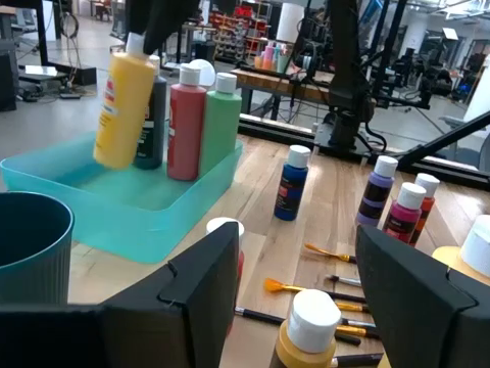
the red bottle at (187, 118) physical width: 4.4 cm.
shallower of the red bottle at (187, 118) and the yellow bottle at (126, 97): The yellow bottle.
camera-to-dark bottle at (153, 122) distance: 49.3 cm.
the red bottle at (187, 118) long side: 17.1 cm.
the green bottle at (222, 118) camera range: 46.1 cm.
